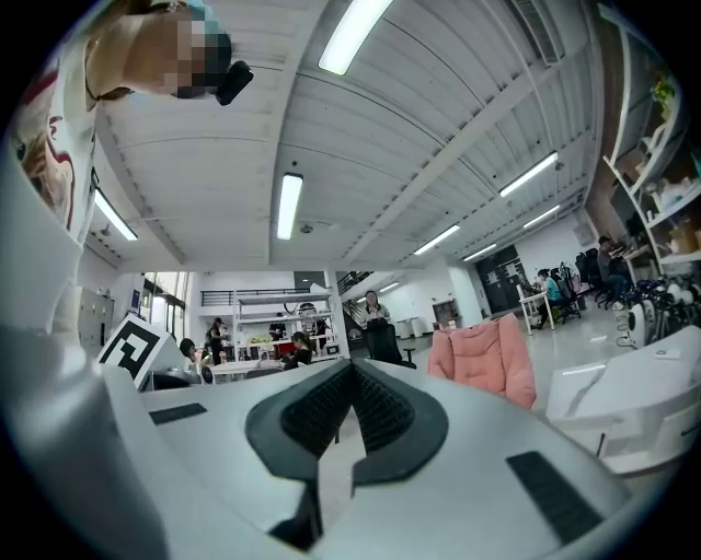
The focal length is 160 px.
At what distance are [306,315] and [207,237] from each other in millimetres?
2339

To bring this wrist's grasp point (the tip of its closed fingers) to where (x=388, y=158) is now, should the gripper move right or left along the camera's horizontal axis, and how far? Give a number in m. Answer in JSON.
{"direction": "right", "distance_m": 0.456}

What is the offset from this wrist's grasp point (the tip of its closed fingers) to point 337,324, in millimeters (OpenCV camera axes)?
(-331, 1002, 3561)

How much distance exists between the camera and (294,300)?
3304 mm

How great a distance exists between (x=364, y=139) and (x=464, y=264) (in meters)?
5.453

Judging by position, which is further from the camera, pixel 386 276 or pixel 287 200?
pixel 386 276

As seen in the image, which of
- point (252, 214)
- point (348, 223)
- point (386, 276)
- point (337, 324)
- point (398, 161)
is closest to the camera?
point (398, 161)

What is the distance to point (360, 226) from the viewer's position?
318.5 cm

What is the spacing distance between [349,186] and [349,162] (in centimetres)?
39.7

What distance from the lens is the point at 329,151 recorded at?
1.605m

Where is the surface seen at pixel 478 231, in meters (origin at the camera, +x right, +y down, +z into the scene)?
(3.552, -1.328, 3.940)

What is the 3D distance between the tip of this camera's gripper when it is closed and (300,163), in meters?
2.189

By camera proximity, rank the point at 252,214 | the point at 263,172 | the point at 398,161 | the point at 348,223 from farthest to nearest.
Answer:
the point at 348,223
the point at 252,214
the point at 398,161
the point at 263,172

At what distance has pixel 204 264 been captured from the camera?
290.7cm

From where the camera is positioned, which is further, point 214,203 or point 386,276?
point 386,276

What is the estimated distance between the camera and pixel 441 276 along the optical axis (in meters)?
4.959

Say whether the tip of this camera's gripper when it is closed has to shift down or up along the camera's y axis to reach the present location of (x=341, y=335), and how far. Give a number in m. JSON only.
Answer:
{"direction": "down", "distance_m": 1.233}

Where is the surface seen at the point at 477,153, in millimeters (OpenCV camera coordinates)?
(1786, -1794, 1697)

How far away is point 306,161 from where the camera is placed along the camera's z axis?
1664 mm

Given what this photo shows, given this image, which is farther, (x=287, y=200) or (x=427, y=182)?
(x=427, y=182)

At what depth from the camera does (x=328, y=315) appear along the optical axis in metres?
3.469

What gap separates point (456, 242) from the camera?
445.7cm

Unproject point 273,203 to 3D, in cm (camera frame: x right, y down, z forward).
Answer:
(-114.2, -106.7, 212.7)

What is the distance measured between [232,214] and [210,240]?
0.882 meters

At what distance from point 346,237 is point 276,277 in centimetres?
256.2

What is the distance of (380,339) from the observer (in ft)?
7.676

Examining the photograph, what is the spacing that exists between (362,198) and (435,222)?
1969mm
